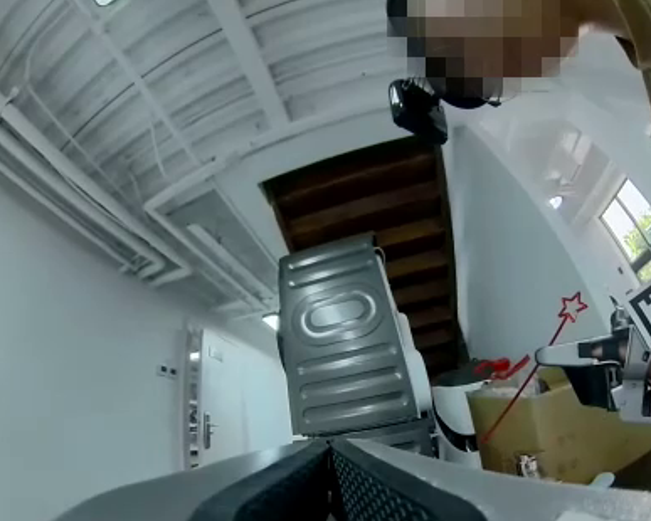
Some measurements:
front-most of the surface at x=128, y=215, the surface at x=466, y=412 = The surface at x=466, y=412
the surface at x=115, y=417 range from camera = 49 in
the surface at x=530, y=355 depth from viewpoint = 47 in
distance camera to the surface at x=537, y=422 = 17 in
sensor-to-surface at x=258, y=88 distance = 49 in
measured depth of the surface at x=537, y=347 = 44 in
